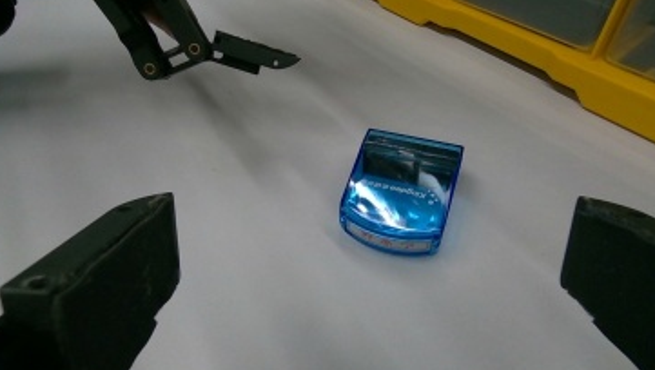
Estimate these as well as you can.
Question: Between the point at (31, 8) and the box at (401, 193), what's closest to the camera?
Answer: The box at (401, 193).

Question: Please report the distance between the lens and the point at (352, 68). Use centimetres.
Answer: Approx. 28.4 cm.

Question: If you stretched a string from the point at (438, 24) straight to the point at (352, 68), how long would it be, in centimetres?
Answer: Approx. 9.1 cm.

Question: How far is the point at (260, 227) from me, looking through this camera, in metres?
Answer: Approx. 0.197 m.

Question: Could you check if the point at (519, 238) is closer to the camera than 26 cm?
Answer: Yes.

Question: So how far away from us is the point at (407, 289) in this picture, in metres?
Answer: Approx. 0.169 m.

